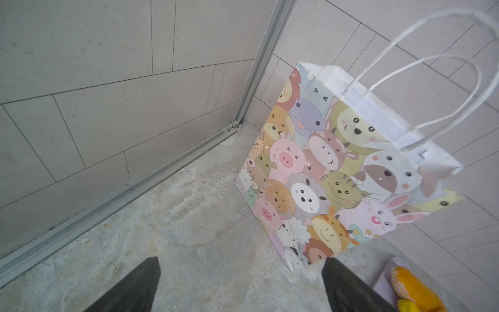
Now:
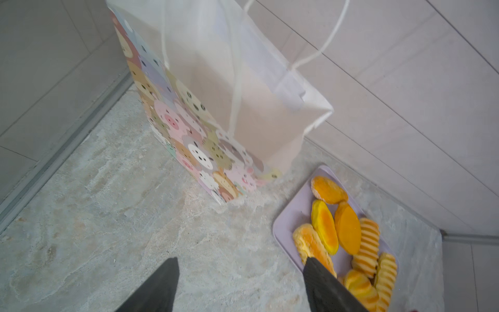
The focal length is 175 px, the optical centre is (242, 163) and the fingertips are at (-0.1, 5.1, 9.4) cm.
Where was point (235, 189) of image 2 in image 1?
[346, 237]
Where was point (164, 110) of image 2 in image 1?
[285, 148]
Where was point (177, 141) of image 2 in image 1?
[277, 182]
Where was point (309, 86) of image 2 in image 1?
[432, 144]
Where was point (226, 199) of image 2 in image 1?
[312, 259]
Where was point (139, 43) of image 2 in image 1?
[312, 87]
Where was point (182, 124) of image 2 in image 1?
[302, 160]
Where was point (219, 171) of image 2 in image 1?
[327, 214]
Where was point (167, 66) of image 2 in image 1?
[342, 98]
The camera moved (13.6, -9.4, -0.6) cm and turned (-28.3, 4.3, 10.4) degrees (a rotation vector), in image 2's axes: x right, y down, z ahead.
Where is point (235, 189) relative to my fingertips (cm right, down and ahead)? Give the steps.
In image 1: (346, 237)
Lens distortion: small
Without the rotation = (346, 237) rotated by (28.3, -4.3, -10.4) degrees = (327, 129)
Disparity in x = 327 - 235 = 92 px
Pixels from centre = 327 - 242 = 85 px
Depth = (focal length * move right - pixels from centre * move ahead) / disparity = (175 * 13.6 - 85 * (-0.6)) / 92 = (2380 - (-51)) / 92 = 2431 / 92 = 26.4 cm
Right of the camera ≈ -1.1 cm
Down from the camera ≈ 3.6 cm
Offset = (right, down, depth) - fingertips = (-1.1, 3.6, 26.4) - (-0.1, 5.1, 9.4) = (-1.0, -1.5, 17.0) cm
Is that point where the fingertips would close? no
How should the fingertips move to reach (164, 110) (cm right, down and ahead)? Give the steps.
In image 1: (285, 148)
Lens distortion: small
Without the rotation = (285, 148) rotated by (28.3, -4.3, -10.4) degrees = (265, 42)
Disparity in x = 265 - 164 = 101 px
Pixels from centre = 265 - 242 = 23 px
Depth = (focal length * move right - pixels from centre * move ahead) / disparity = (175 * 13.6 - 23 * (-0.6)) / 101 = (2380 - (-13.8)) / 101 = 2393.8 / 101 = 23.7 cm
Right of the camera ≈ -10.5 cm
Down from the camera ≈ -6.8 cm
Offset = (right, down, depth) - fingertips = (-10.5, -6.8, 23.7) - (-0.1, 5.1, 9.4) = (-10.4, -11.9, 14.3) cm
Is that point where the fingertips would close? no
